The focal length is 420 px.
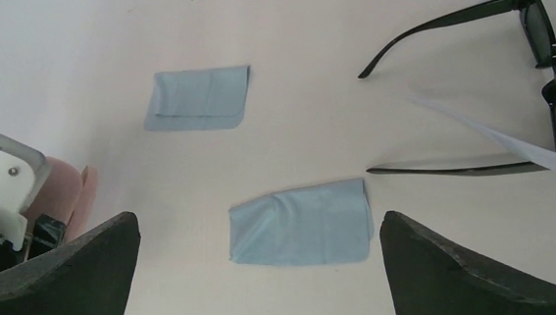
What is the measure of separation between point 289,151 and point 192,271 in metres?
0.154

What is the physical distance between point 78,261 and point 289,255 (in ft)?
0.972

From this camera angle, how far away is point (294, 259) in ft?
1.241

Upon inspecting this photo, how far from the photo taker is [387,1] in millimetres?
433

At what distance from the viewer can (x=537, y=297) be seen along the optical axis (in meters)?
0.076

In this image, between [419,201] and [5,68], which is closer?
[419,201]

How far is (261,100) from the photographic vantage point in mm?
454

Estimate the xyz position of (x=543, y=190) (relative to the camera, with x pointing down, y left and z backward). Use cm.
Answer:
(2.5, -20.0, -32.1)

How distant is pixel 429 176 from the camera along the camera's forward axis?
358mm

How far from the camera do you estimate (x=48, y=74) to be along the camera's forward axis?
0.629 metres

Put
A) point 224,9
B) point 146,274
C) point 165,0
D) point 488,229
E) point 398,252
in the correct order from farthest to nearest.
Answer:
point 165,0 → point 224,9 → point 146,274 → point 488,229 → point 398,252

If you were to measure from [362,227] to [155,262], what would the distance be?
0.723 feet

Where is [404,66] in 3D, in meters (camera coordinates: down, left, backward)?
(-0.085, -0.118, -0.401)

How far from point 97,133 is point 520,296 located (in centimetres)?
54.3

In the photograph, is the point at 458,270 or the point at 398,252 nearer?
the point at 458,270

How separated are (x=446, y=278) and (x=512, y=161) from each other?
0.919 ft

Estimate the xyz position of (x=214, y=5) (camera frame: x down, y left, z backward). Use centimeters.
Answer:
(-19.1, 8.1, -53.4)

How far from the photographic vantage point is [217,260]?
16.10 inches

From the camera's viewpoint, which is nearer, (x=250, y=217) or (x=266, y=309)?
(x=266, y=309)

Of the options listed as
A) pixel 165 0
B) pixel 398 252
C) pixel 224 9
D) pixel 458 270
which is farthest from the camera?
pixel 165 0

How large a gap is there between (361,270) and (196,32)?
35.1 cm

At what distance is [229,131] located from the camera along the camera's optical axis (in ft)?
1.496

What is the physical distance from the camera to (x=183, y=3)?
0.558m
